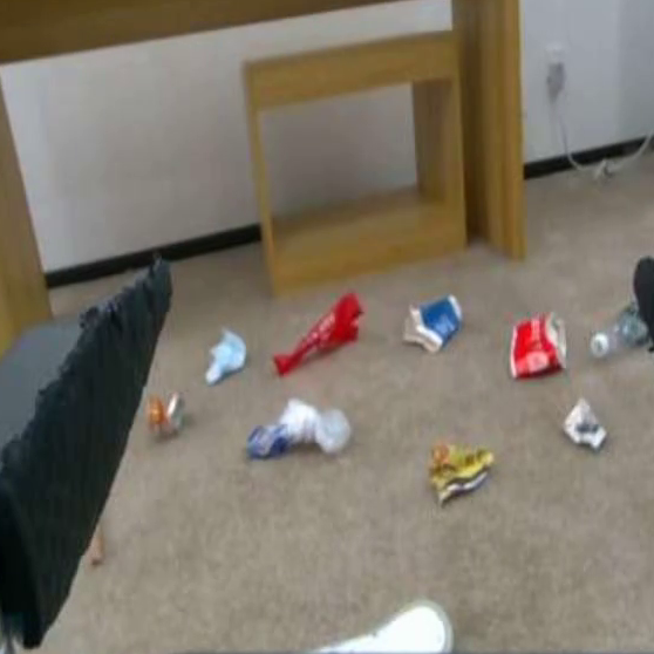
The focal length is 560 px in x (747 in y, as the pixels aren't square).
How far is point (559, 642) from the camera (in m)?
0.627
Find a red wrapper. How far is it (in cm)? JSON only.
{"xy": [319, 332], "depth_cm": 123.3}
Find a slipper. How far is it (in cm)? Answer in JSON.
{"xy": [395, 629], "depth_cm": 64.6}
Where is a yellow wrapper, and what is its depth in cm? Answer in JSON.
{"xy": [460, 468], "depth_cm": 85.3}
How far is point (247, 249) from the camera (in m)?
1.955
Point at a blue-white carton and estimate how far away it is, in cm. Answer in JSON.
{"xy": [431, 320], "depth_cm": 122.9}
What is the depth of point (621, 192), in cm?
192.1
